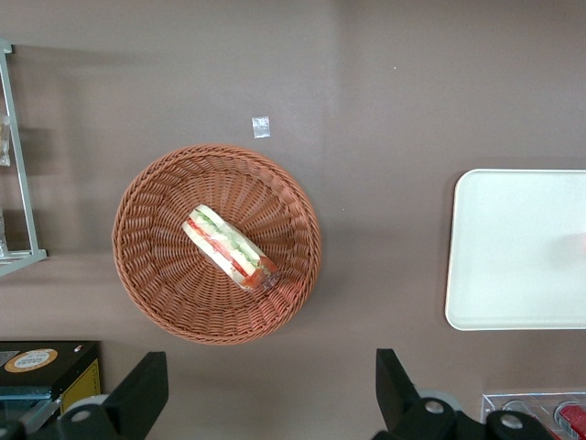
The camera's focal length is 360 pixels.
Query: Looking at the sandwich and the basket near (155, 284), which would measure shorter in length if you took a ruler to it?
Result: The sandwich.
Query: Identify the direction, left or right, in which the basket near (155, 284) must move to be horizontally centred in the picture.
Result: Right.
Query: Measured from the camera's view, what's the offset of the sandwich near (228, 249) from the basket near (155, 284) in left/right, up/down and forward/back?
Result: Right: 5.0 inches, up: 2.3 inches, back: 3.2 inches.
